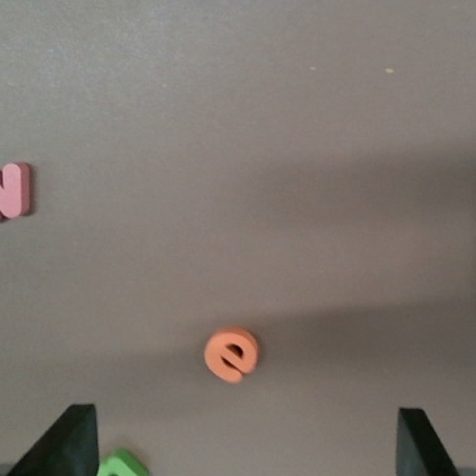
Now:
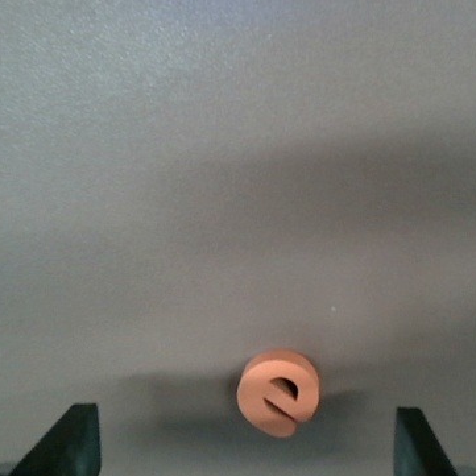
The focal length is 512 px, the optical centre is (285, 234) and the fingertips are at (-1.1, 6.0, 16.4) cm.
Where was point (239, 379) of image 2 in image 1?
[205, 344]
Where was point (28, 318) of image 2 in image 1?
[72, 301]
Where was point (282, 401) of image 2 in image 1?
[233, 359]
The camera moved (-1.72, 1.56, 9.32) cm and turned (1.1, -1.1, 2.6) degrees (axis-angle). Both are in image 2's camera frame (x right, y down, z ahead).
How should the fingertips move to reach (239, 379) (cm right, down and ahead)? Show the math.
In image 1: (205, 344)
Lens distortion: small
With the camera's turn undone = (205, 344) rotated by (-1.1, 1.1, -2.6) degrees = (220, 357)
Shift in y = 357 - 379 = -22 px
Pixels from centre = 357 - 234 = 123 px
Depth = (focal length · move down - pixels from centre · move ahead) / shift = (512 · 1.56 - 123 · 9.32) / (-22) = (798.72 - 1146.36) / (-22) = -347.64 / (-22) = 15.8 cm
Right of the camera = (x - centre x) · depth / focal length = (239 - 285) · 15.8 / 512 = -1.4 cm
Down from the camera = (y - centre y) · depth / focal length = (379 - 234) · 15.8 / 512 = 4.5 cm
Offset = (right, down, depth) - fingertips = (-1.4, 4.5, 15.8) - (-1.1, 6.0, 16.4) = (-0.3, -1.5, -0.6) cm
Between the fingers? maybe
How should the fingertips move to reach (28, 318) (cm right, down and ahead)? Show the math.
In image 1: (72, 301)
Lens distortion: small
With the camera's turn undone = (72, 301) rotated by (-1.1, 1.1, -2.6) degrees = (86, 320)
Shift in x = 86 - 28 = 58 px
Pixels from centre = 86 - 285 = -199 px
Depth = (focal length · move right - pixels from centre · move ahead) / shift = (512 · (-1.72) - (-199) · 9.32) / 58 = (-880.64 - (-1854.68)) / 58 = 974.04 / 58 = 16.8 cm
Right of the camera = (x - centre x) · depth / focal length = (28 - 285) · 16.8 / 512 = -8.4 cm
Down from the camera = (y - centre y) · depth / focal length = (318 - 234) · 16.8 / 512 = 2.8 cm
Offset = (right, down, depth) - fingertips = (-8.4, 2.8, 16.8) - (-1.1, 6.0, 16.4) = (-7.3, -3.2, 0.4) cm
Between the fingers? no
